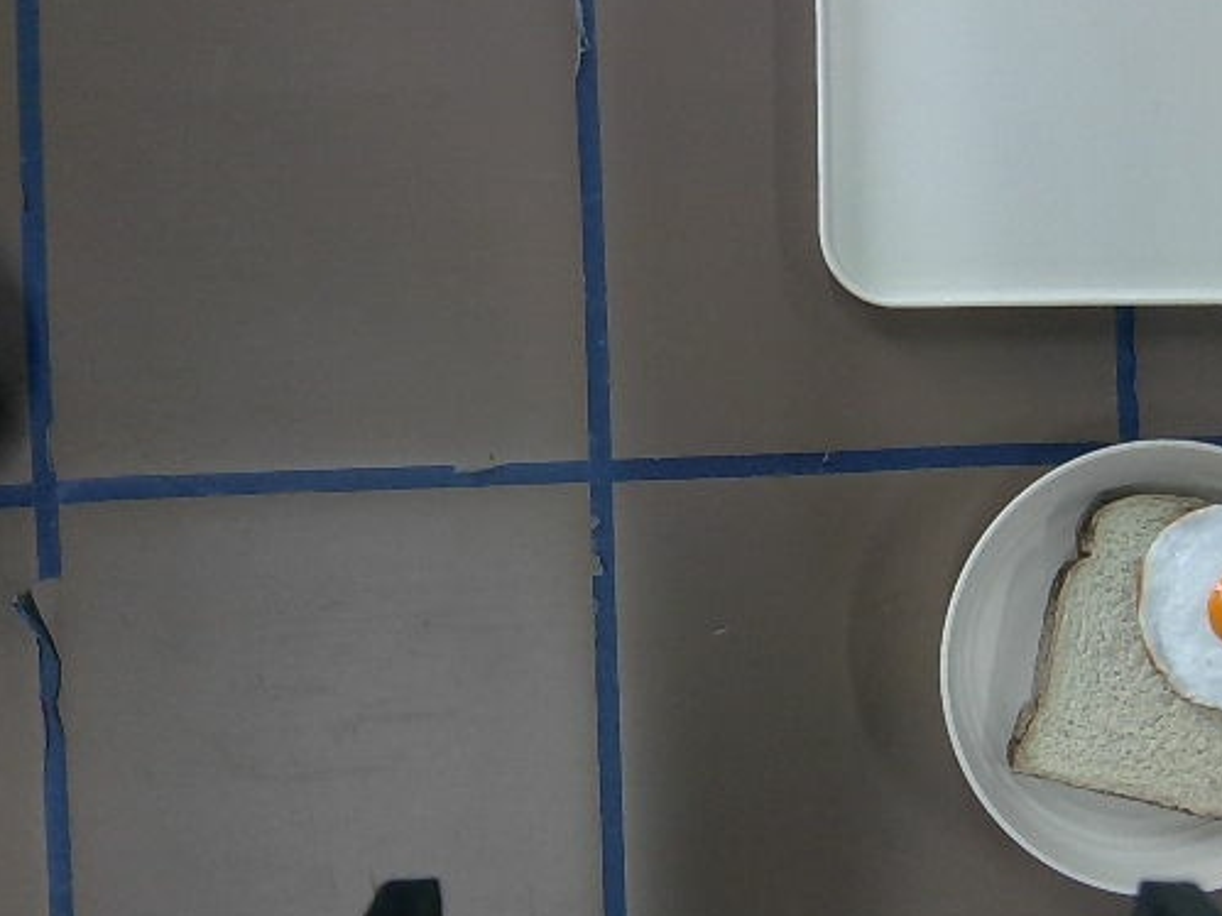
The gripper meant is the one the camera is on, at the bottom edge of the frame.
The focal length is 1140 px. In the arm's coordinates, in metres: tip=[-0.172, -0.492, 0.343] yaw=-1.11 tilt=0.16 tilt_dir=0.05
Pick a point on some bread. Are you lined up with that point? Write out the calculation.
Bread: at (1108, 728)
Going straight down, the gripper lands at: (678, 658)
Error right in the picture ≈ 0.185 m
Error up in the picture ≈ -0.032 m
Picture right, in the arm's axes = (cos(yaw), sin(yaw)) = (cos(-1.11), sin(-1.11)) = (0.445, -0.896)
Picture up, in the arm's axes = (-sin(yaw), cos(yaw)) = (0.896, 0.445)
Move = error right · picture right + error up · picture up = 0.185 · (0.445, -0.896) + (-0.032) · (0.896, 0.445) = (0.054, -0.180) m
Goal = tip + move = (-0.172, -0.492) + (0.054, -0.180) = (-0.118, -0.672) m
Distance to move = √(0.054² + (-0.180)²) = 0.188 m
Lined up (within 0.02 m)? 0.188 ≥ 0.02, so no
